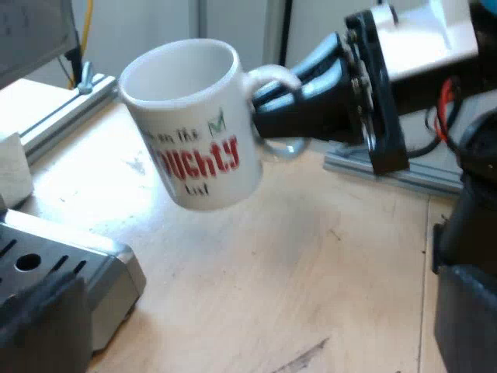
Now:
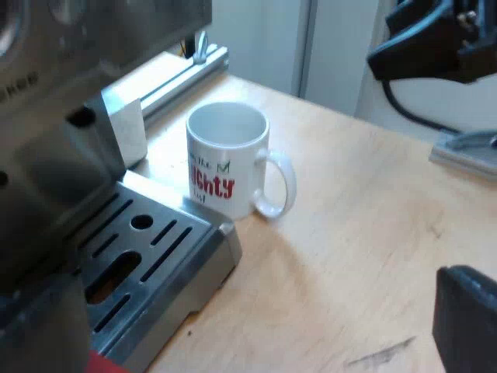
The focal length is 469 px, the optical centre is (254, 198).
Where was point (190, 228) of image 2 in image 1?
[84, 262]
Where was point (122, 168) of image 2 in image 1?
[2, 206]
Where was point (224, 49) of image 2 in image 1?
[111, 78]
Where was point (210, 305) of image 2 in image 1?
[115, 341]
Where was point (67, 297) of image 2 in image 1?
on the gripper
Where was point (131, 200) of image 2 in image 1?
[15, 241]
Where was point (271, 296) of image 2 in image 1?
[181, 321]
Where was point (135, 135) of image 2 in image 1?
[17, 172]
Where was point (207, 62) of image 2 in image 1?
[94, 91]
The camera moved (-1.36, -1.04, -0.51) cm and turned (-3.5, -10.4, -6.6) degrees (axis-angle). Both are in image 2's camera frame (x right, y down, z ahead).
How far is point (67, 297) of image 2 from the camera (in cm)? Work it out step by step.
Same point in image 1: it moves with the camera, so can't triangulate
Depth by eye: about 10.3 cm
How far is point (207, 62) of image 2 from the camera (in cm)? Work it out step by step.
Same point in image 1: (94, 91)
Lens distortion: small
Corrected for the turn = (94, 91) rotated by (3.5, 10.4, 6.6) degrees = (197, 53)
Parallax in x = 197 - 207 = -10 px
Pixels from centre = 197 - 254 = -57 px
Depth = (focal length * move right - pixels from centre * move ahead) / parallax = (469 * (-1.36) - (-57) * (-0.51)) / (-10) = (-637.84 - 29.07) / (-10) = -666.91 / (-10) = 66.7 cm
